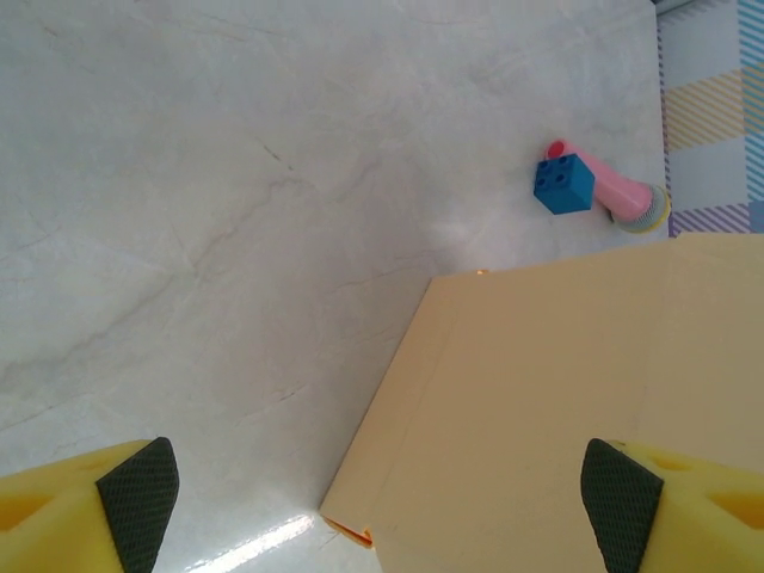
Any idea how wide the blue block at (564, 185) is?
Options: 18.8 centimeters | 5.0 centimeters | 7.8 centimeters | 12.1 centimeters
5.0 centimeters
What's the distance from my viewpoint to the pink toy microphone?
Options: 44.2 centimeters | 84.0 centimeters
44.2 centimeters
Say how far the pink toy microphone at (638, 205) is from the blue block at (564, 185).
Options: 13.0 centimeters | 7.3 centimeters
13.0 centimeters
